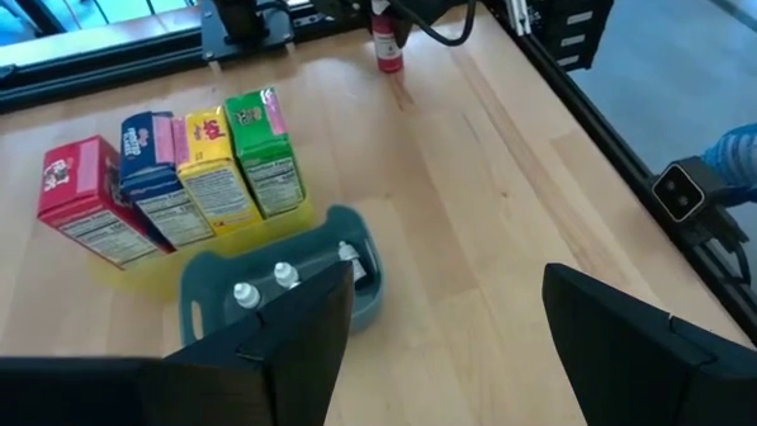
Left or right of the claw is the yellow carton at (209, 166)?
left
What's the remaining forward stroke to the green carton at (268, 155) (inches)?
about 8 inches
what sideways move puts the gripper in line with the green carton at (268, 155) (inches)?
left by 5 inches
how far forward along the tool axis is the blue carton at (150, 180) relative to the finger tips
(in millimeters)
about 189 millimeters
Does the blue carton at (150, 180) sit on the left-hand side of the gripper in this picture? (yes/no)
yes
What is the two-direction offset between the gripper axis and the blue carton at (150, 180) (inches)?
left by 8 inches and down by 1 inch
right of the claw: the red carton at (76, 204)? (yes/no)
no
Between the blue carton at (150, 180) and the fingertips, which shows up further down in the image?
the fingertips
